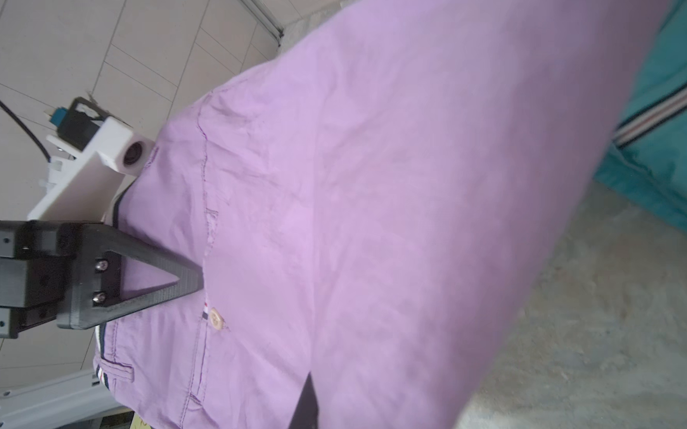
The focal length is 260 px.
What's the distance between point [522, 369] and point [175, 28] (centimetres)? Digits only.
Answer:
88.2
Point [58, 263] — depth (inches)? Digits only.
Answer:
6.8
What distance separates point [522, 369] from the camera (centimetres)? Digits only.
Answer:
26.0
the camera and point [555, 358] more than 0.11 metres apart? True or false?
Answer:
True.
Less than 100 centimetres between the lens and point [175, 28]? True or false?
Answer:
True.
